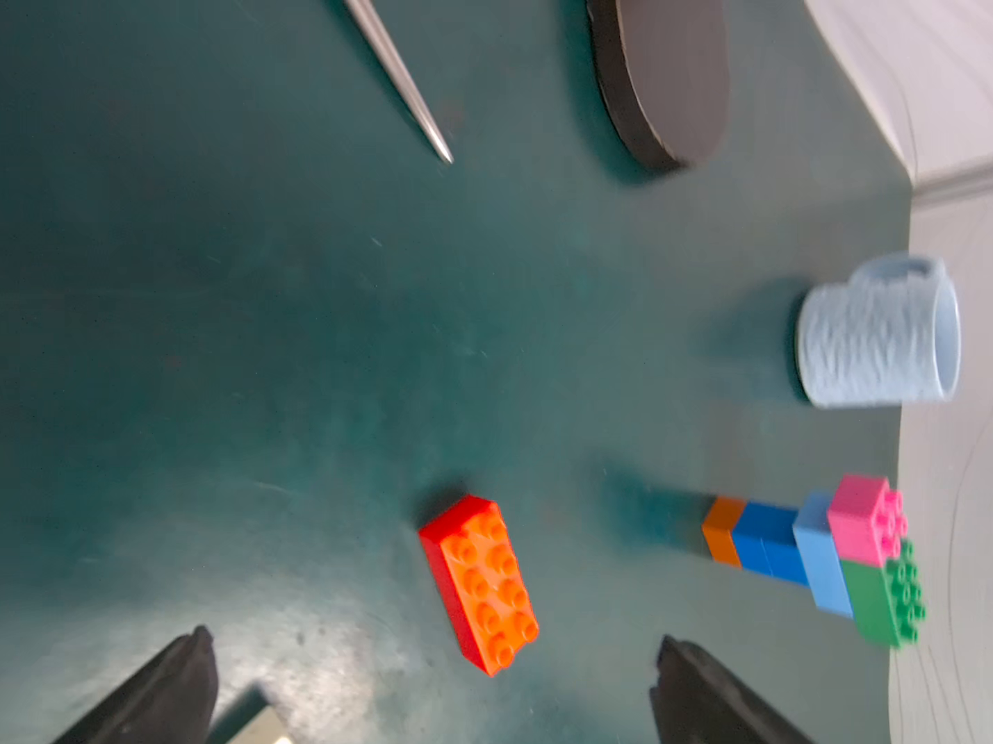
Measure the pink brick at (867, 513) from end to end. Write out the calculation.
True size ~ 4.4 cm
Edges: (862, 563), (872, 478)
Apparent size = sqrt((872 - 862)**2 + (563 - 478)**2) = 86 px
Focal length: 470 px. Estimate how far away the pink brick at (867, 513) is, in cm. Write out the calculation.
Depth = focal length * true size / apparent size = 470 * 4.4 / 86 = 24.0 cm
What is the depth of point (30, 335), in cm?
13.1
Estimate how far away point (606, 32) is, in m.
0.251
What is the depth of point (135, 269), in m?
0.145
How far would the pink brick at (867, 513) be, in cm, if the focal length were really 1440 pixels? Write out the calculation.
Depth = focal length * true size / apparent size = 1440 * 4.4 / 86 = 73.7 cm
